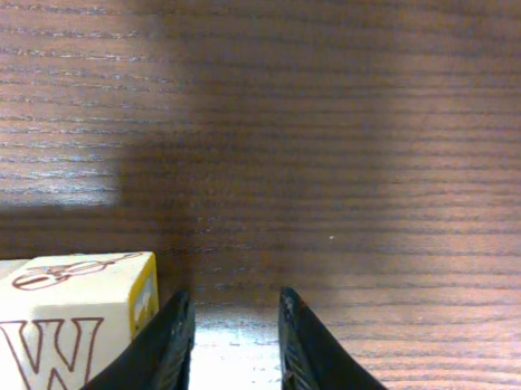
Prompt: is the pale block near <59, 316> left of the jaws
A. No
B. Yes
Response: B. Yes

